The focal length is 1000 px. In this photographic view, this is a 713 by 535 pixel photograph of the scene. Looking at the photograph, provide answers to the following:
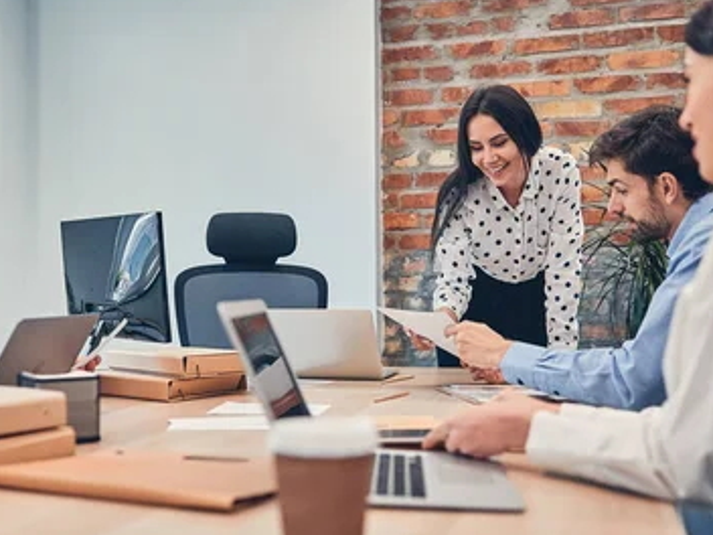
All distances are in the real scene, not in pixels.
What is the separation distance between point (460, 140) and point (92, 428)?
5.98 feet

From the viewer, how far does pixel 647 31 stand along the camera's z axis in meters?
3.75

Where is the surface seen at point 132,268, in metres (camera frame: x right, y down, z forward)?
(-0.49, 0.00, 2.18)

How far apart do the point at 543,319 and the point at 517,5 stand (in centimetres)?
142

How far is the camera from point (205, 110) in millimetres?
4143

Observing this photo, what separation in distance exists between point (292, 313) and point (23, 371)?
2.50ft

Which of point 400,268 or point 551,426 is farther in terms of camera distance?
point 400,268

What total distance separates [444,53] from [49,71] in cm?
174

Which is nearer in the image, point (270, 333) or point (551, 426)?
point (551, 426)

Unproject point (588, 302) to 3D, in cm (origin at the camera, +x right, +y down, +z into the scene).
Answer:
(84, 13, 373)

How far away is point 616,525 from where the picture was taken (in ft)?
3.21

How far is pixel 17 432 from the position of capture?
1.17m

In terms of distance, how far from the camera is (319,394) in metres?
2.04

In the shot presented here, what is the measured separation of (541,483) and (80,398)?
634 mm

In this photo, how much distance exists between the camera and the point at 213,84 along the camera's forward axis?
4.13 meters

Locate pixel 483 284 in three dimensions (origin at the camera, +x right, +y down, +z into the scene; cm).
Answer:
(38, 5, 308)

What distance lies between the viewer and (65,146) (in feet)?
14.2

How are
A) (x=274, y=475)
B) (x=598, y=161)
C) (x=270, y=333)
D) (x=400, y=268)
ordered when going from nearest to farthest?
1. (x=274, y=475)
2. (x=270, y=333)
3. (x=598, y=161)
4. (x=400, y=268)

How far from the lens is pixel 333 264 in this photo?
13.0ft

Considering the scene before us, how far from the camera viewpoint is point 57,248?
4.39 m

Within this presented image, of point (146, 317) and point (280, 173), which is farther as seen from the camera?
point (280, 173)

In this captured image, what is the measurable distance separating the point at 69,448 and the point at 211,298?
1802 millimetres

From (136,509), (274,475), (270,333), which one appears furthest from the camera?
(270,333)
